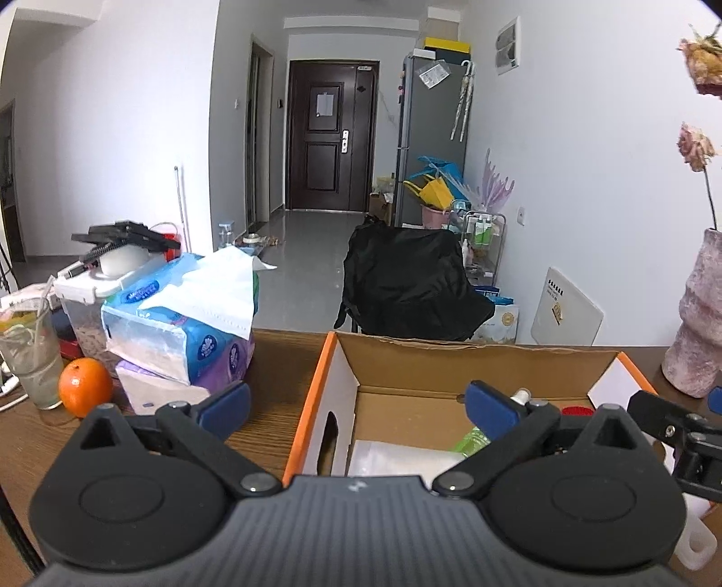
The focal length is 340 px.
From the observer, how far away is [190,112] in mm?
1996

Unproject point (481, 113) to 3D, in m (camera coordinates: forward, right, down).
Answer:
(2.115, 0.912, -1.392)

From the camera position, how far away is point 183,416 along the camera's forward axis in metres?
0.08

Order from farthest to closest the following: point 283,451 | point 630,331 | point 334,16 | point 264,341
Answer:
point 334,16 > point 630,331 > point 264,341 > point 283,451

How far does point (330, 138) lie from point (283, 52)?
140.4 centimetres

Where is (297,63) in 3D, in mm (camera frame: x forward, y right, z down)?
(3599, -809, -3128)

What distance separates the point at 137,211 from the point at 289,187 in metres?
2.39

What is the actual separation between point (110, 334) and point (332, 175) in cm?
442.5

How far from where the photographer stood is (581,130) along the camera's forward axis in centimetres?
98.0

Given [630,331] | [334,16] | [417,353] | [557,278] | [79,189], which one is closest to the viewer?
[417,353]

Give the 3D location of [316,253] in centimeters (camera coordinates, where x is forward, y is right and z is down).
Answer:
(297.7, -38.2, -42.6)

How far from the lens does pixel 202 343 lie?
241 mm

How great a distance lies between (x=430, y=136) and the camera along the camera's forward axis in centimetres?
252.5

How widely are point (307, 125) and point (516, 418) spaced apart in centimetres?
462.8

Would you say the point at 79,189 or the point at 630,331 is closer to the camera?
the point at 630,331

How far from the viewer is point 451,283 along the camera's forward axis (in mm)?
1344

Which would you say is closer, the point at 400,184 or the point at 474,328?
the point at 474,328

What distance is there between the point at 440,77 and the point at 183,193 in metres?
2.25

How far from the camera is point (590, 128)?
0.92 m

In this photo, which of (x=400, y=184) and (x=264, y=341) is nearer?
(x=264, y=341)

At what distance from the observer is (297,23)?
313.8 centimetres

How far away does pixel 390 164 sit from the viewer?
423.6cm

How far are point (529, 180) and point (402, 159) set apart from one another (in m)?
1.38
